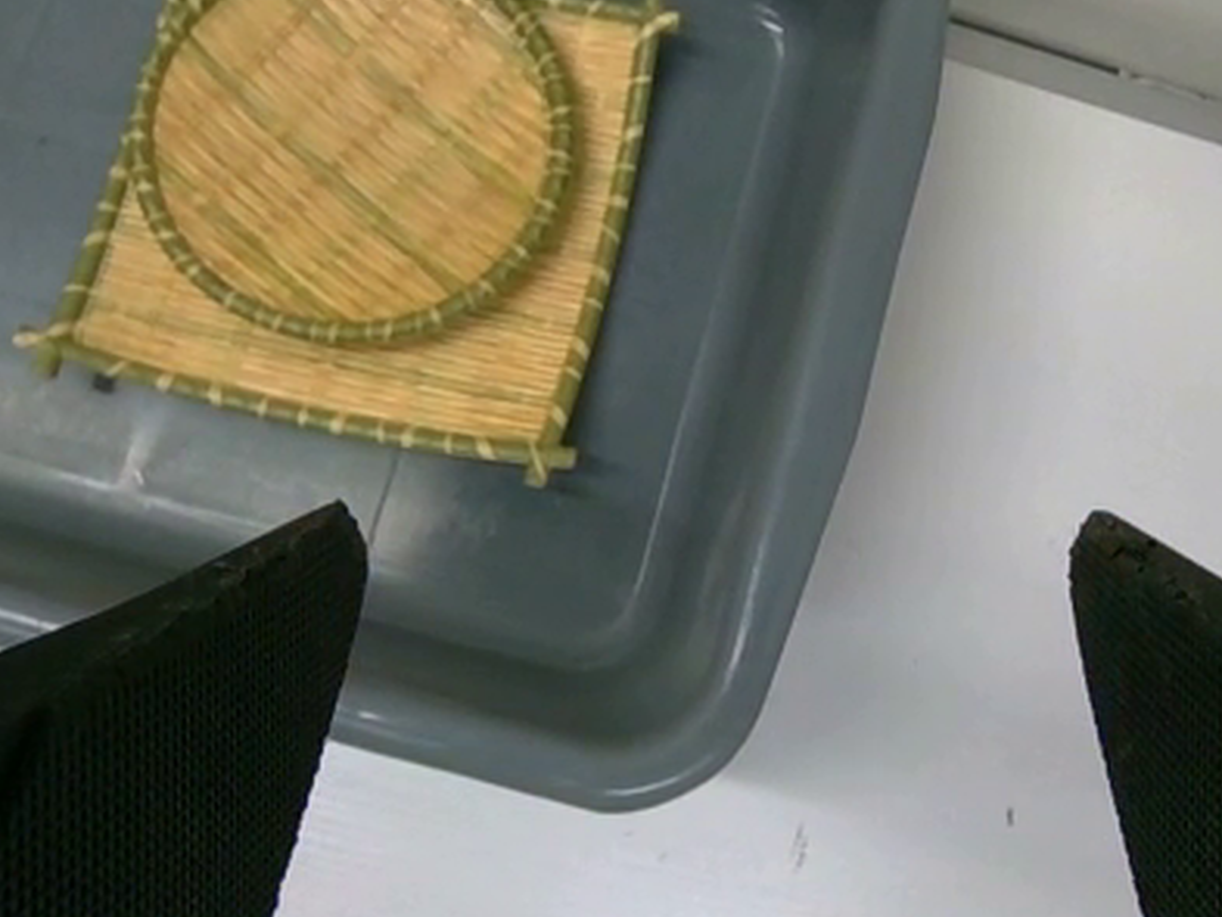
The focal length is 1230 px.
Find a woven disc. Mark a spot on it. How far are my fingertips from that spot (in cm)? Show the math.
Where the fingertips would meet: at (713, 534), depth ≈ 14.9 cm
Woven disc: at (349, 144), depth ≈ 50.2 cm
Forward = object depth - fingertip depth = 50.2 - 14.9 = 35.3 cm
Right of the fingertips ≈ -16.4 cm
Down from the fingertips ≈ -11.5 cm
Straight-line distance = √(forward² + right² + down²) = √(35.3² + (-16.4)² + (-11.5)²) = 40.6 cm
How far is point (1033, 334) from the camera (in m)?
0.563
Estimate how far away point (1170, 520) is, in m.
0.556
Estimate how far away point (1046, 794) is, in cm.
52.7
